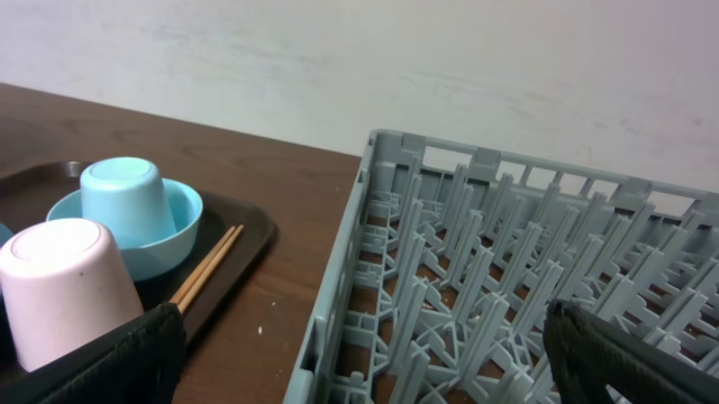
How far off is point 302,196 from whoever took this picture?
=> roughly 472 millimeters
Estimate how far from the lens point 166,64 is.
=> roughly 590 millimeters
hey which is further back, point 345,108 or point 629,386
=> point 345,108
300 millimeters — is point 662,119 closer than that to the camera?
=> no
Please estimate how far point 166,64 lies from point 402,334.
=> roughly 570 millimeters
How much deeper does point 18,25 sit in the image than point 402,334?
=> roughly 342 millimeters
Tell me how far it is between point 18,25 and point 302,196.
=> roughly 592 millimeters
